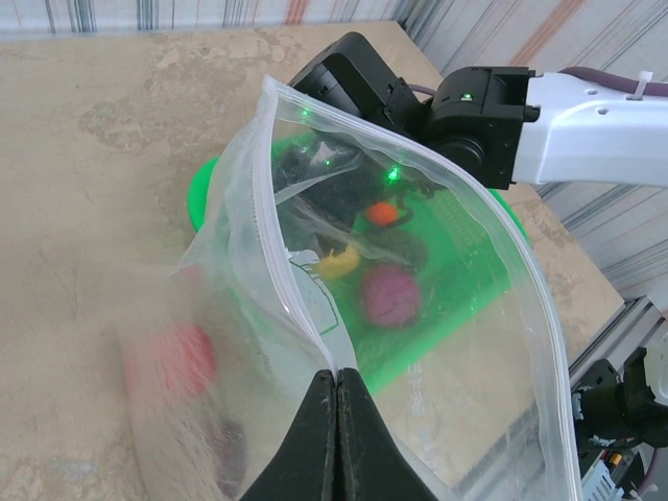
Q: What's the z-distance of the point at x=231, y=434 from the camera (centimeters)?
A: Depth: 34.9 centimeters.
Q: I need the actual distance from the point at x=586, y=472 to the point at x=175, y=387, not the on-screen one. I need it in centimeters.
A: Approximately 49.1 centimeters.
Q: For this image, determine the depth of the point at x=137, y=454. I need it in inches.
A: Close to 13.5 inches.
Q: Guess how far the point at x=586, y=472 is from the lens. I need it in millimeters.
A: 491 millimeters or so.
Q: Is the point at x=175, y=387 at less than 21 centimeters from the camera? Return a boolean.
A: false
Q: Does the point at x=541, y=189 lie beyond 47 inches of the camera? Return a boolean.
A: false
